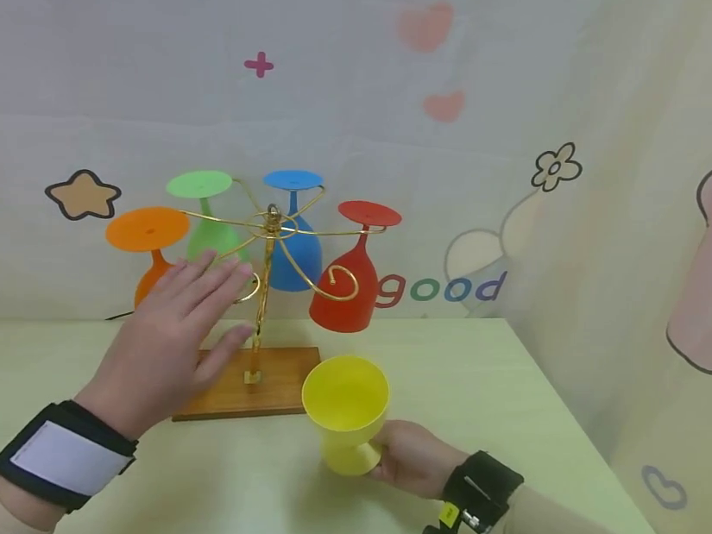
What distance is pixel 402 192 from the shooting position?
69.2 centimetres

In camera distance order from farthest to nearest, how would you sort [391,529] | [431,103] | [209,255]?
[431,103] > [391,529] > [209,255]

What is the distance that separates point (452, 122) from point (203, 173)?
0.365 meters

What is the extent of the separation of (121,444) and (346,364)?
0.209 metres

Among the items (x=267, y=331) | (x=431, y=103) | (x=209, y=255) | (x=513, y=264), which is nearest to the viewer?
(x=209, y=255)

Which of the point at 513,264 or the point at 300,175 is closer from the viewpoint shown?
the point at 300,175

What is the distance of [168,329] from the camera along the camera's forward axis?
13.21 inches

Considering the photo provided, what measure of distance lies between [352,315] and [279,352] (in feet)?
0.634

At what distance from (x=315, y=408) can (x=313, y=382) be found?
0.110ft

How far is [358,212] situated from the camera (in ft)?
1.687

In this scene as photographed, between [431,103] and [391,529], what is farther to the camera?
[431,103]

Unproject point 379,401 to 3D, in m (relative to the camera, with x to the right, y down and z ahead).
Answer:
(0.024, 0.153, 0.460)

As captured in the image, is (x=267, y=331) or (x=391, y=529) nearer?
(x=391, y=529)

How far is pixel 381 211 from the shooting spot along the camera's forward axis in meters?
0.520

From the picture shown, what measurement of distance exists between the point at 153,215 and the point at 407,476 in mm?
409

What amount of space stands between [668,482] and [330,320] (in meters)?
0.481

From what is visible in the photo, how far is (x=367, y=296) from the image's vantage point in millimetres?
566

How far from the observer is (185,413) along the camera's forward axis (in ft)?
1.974

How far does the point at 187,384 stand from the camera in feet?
1.103

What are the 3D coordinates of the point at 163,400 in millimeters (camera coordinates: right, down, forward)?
(-142, 109, 326)

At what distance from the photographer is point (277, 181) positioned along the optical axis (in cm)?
55.9

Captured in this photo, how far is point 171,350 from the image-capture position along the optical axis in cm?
32.8

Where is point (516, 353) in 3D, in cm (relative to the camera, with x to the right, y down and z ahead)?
(29.1, 17.5, 81.4)
